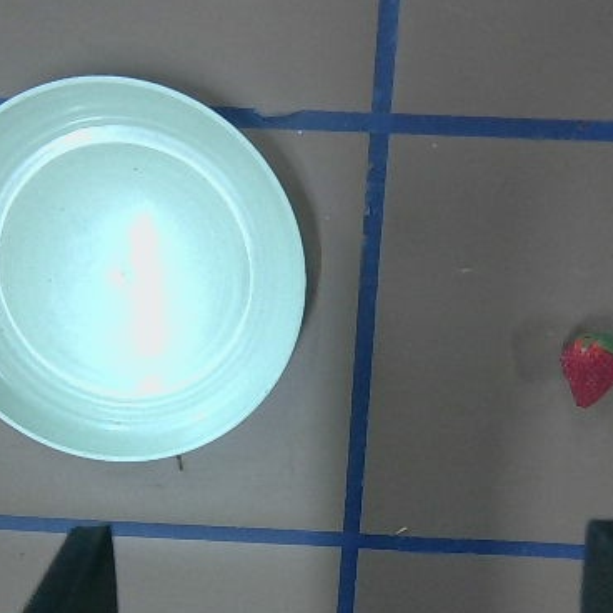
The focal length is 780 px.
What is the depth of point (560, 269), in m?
0.41
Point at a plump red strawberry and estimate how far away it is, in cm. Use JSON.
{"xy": [595, 360], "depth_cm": 39.7}
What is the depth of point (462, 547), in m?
0.46
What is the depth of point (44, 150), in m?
0.40
